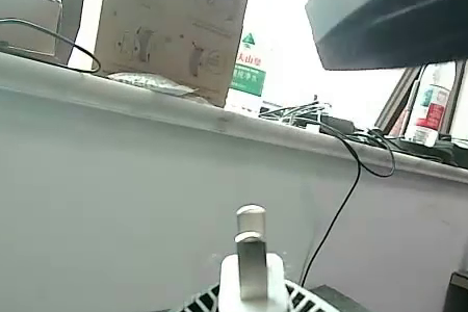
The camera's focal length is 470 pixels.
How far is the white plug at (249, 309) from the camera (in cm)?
11.8
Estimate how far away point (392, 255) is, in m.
0.936
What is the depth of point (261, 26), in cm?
58.5
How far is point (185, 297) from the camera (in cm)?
61.8
